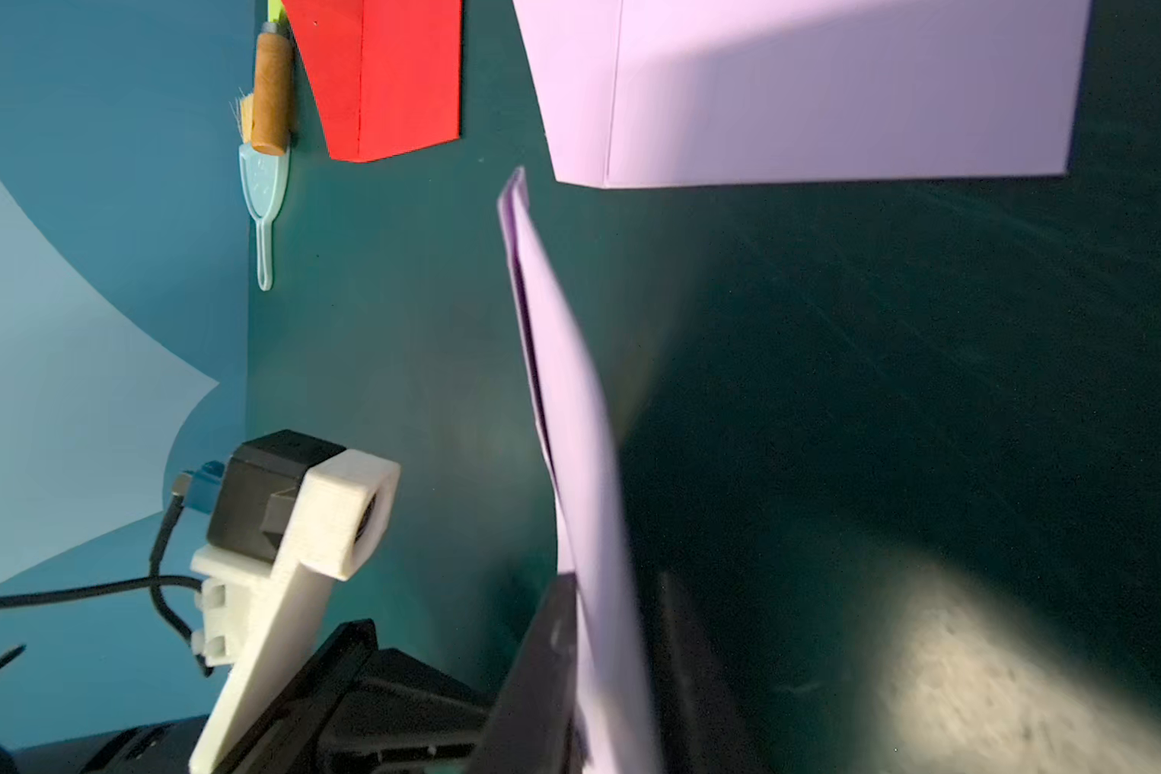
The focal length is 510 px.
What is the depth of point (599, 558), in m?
0.083
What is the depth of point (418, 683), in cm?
15.9
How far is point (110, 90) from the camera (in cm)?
43.2
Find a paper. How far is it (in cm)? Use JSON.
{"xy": [607, 606], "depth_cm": 7.9}
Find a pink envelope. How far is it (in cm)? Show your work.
Pixel: (779, 33)
Edge pixels: (524, 38), (1083, 38)
Apparent span = 1083 - 524 = 559 px
Actual span ≈ 14.2 cm
Distance = focal length * actual span / apparent span = 510 * 14.2 / 559 = 13.0 cm
